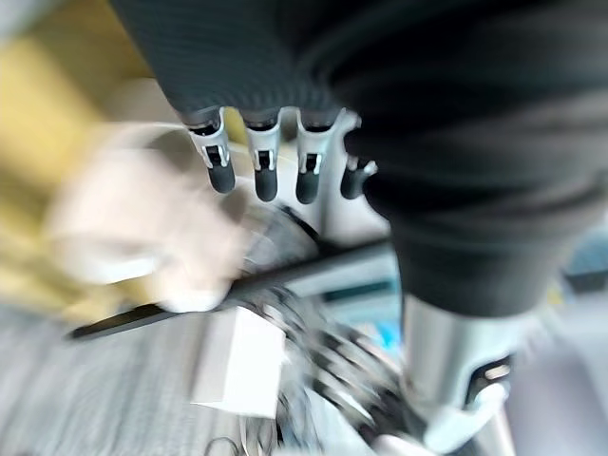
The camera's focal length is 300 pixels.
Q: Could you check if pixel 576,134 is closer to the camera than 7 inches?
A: Yes
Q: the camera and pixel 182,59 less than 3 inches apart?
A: Yes
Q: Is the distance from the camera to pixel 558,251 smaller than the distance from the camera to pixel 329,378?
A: Yes
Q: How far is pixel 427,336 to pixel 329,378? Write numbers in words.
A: Six inches
